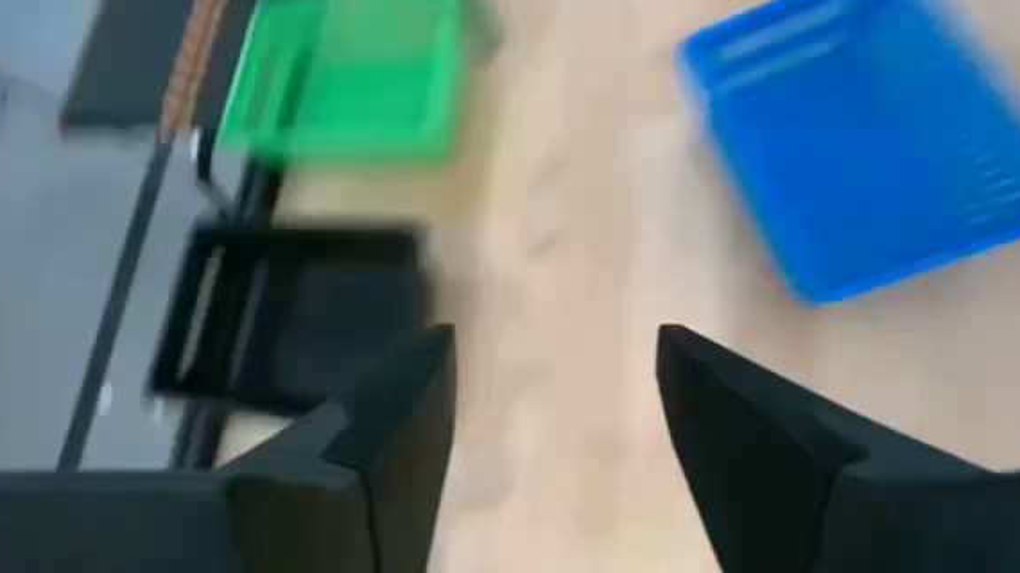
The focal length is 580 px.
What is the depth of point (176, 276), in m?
0.34
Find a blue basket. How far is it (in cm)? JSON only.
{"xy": [895, 172], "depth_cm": 30.1}
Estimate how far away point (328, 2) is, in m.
0.38
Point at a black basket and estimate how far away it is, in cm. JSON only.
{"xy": [296, 298], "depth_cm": 37.2}
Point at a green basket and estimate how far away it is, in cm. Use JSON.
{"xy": [345, 95], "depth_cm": 41.2}
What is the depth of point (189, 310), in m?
0.34
